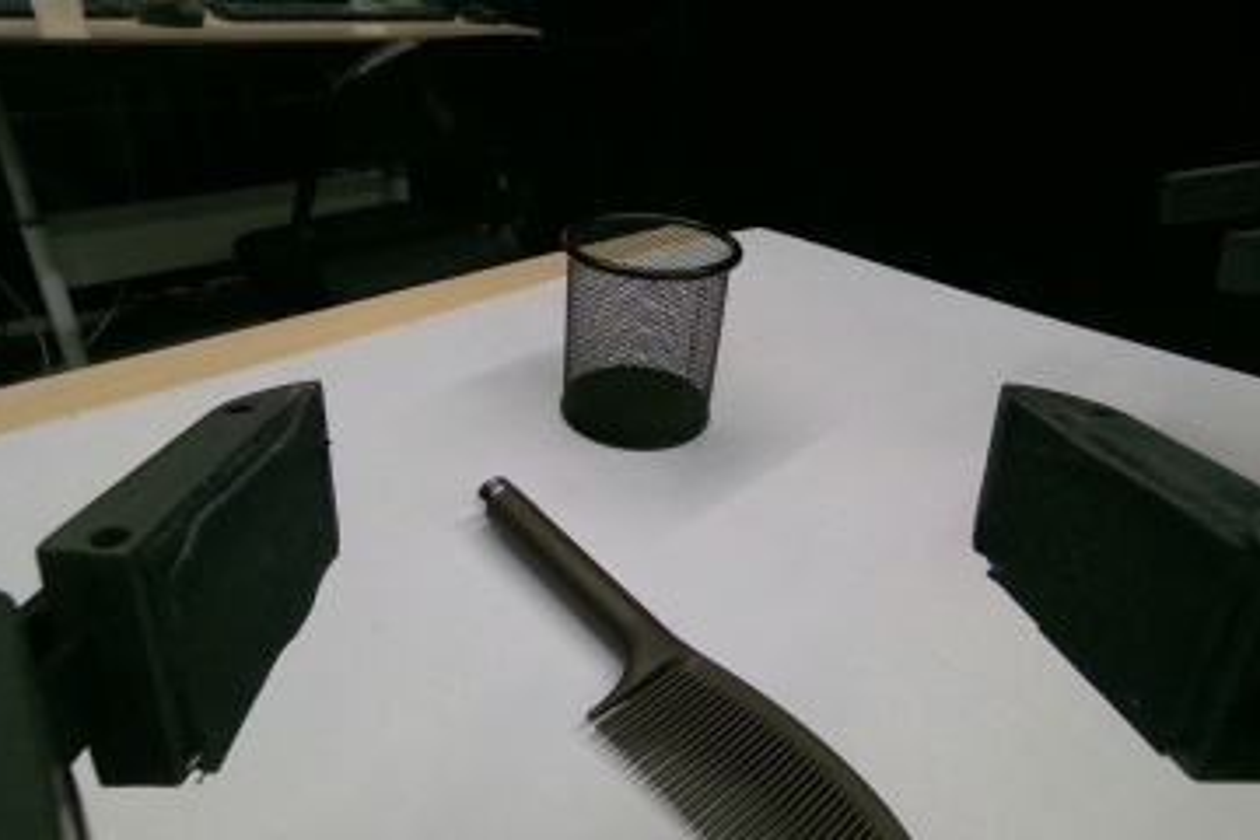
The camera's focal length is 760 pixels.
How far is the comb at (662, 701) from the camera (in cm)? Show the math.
Actual size ~ 4.3 cm
Edge pixels: (618, 755), (701, 655)
Size in pixels = sqrt((701 - 618)**2 + (755 - 655)**2) = 130 px
Depth = focal length * actual size / size in pixels = 760 * 4.3 / 130 = 25.1 cm
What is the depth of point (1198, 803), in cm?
24.2
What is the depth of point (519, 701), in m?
0.259
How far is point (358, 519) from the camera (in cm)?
33.5
